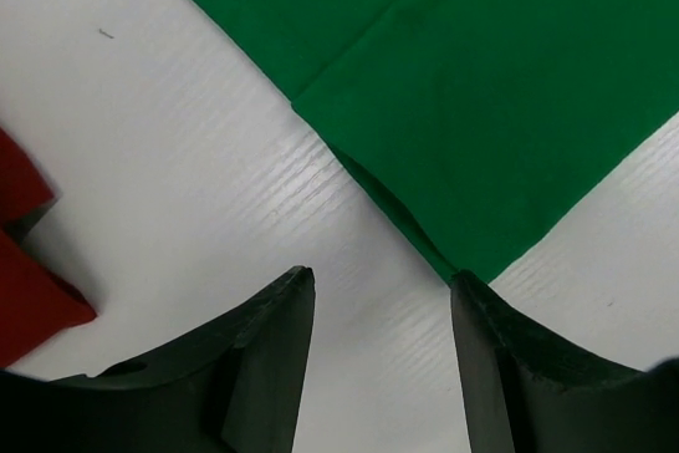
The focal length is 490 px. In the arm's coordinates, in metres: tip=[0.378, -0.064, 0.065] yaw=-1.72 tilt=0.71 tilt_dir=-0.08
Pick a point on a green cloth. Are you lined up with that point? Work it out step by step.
Green cloth: at (479, 62)
Spot straight below the gripper: (395, 242)
Error right in the picture ~ 0.032 m
Error up in the picture ~ 0.070 m
Picture right, in the arm's axes = (cos(yaw), sin(yaw)) = (cos(-1.72), sin(-1.72)) = (-0.149, -0.989)
Picture up, in the arm's axes = (-sin(yaw), cos(yaw)) = (0.989, -0.149)
Move = error right * picture right + error up * picture up = 0.032 * (-0.149, -0.989) + 0.070 * (0.989, -0.149) = (0.064, -0.042) m
Target = tip + move = (0.378, -0.064) + (0.064, -0.042) = (0.442, -0.106) m
Length of the move = sqrt(0.064**2 + (-0.042)**2) = 0.077 m
Lined up (within 0.02 m)? 0.077 >= 0.02, so no
